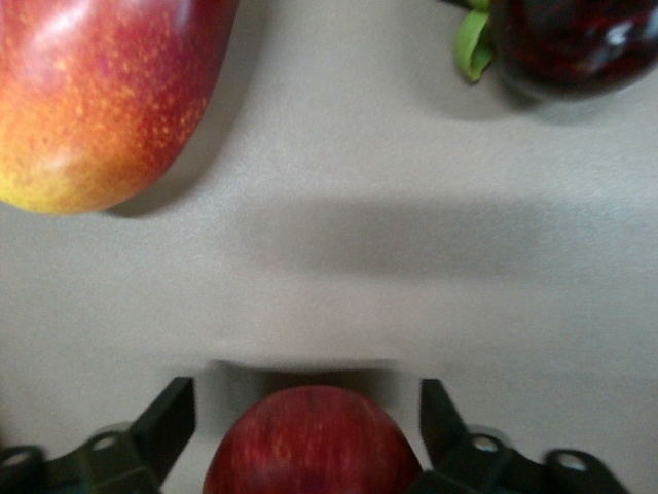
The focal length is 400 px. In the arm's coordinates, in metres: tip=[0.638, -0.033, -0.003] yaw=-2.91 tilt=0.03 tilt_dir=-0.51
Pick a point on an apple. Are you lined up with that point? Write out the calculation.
Apple: pixel (309, 439)
Spot straight below the gripper: (307, 399)
Offset right in the image ~ 0.006 m
Offset up in the image ~ 0.012 m, after correcting for the viewing angle (in raw pixels, the point is below the landing spot)
Image right, in the arm's axes = (cos(yaw), sin(yaw)) = (cos(-2.91), sin(-2.91)) = (-0.973, -0.230)
Image up, in the arm's axes = (-sin(yaw), cos(yaw)) = (0.230, -0.973)
Move = offset right * image right + offset up * image up = 0.006 * (-0.973, -0.230) + 0.012 * (0.230, -0.973) = (-0.003, -0.013) m
Goal = tip + move = (0.638, -0.033) + (-0.003, -0.013) = (0.635, -0.046) m
Distance to move = sqrt((-0.003)**2 + (-0.013)**2) = 0.013 m
Lined up (within 0.02 m)? 0.013 < 0.02, so yes
